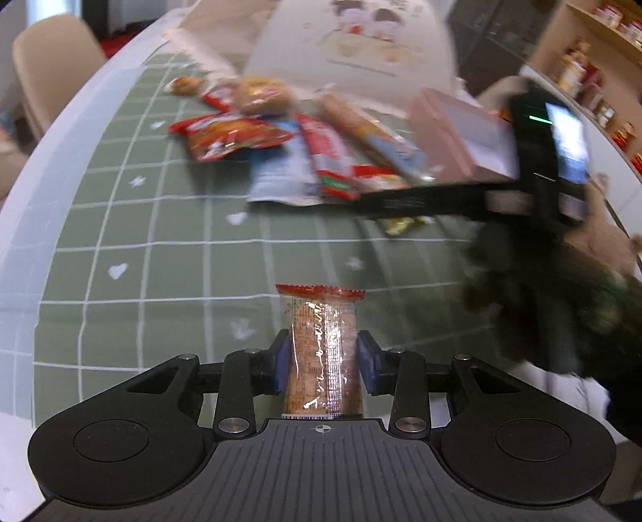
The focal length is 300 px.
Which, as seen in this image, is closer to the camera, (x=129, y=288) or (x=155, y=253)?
(x=129, y=288)

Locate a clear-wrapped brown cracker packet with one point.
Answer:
[321,345]

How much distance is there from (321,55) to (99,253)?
0.394 m

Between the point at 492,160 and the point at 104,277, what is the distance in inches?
22.34

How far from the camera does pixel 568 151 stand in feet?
0.353

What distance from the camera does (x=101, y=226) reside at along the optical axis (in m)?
0.205

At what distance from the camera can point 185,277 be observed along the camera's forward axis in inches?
8.06

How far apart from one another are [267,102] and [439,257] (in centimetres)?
25.7

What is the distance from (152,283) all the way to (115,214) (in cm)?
8.4

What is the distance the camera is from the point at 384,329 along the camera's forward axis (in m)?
0.225

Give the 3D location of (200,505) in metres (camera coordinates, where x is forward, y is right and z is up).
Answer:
(0.036, -0.021, -0.041)

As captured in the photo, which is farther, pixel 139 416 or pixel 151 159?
pixel 151 159

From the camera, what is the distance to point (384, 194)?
7.92 inches

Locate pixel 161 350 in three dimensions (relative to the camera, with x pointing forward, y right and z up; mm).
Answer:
(173, -106, -56)

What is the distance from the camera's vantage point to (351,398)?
0.118 metres

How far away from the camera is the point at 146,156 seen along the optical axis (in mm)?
258

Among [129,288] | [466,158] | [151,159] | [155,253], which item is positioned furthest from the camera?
[466,158]

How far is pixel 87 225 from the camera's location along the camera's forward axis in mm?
202
